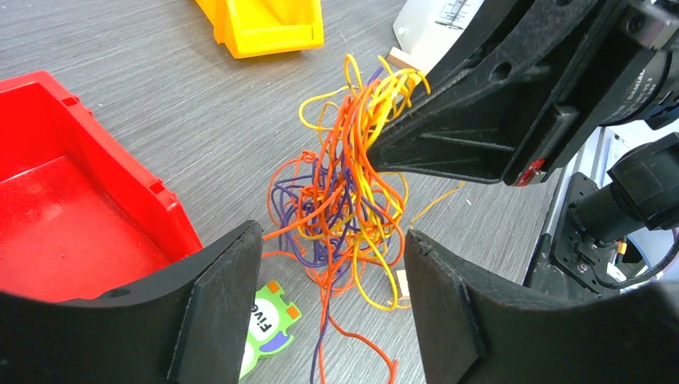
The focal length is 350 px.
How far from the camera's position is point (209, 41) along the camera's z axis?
1.382 feet

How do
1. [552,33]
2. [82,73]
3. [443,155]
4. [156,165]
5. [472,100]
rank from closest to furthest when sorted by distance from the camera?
[552,33], [472,100], [443,155], [156,165], [82,73]

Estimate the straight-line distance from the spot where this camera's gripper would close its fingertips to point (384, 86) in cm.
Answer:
7.5

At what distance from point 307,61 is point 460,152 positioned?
336mm

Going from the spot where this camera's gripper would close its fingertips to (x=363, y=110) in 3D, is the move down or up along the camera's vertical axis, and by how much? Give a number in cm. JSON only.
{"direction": "up", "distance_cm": 5.7}

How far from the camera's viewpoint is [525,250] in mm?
408

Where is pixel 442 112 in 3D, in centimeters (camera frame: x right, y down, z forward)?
(4.8, -3.8, 16.2)

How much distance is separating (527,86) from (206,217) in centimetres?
25.7

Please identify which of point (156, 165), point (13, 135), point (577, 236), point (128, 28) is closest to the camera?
point (13, 135)

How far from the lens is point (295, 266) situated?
30.4cm

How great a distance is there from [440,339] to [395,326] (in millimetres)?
221

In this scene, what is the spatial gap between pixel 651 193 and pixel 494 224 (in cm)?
15.6

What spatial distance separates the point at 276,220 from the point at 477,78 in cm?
22.0

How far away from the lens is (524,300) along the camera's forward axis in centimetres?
7.0

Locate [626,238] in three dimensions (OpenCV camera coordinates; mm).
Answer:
(406, 64, 484)

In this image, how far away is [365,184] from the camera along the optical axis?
16.5 cm

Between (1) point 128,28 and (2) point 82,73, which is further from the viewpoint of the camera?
(1) point 128,28

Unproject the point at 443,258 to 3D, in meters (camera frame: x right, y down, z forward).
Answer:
(0.032, 0.020, 0.104)

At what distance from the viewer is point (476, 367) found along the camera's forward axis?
73mm

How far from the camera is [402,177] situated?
1.287ft

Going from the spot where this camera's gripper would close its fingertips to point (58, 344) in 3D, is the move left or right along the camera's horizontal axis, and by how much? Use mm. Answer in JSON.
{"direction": "left", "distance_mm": 34}

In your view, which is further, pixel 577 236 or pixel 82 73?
pixel 577 236

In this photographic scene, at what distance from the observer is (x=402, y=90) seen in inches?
6.88

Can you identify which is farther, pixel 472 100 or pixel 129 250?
pixel 129 250

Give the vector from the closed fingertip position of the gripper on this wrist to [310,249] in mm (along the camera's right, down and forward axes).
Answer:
(-23, 33, 166)

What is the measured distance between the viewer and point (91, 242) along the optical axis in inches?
10.14
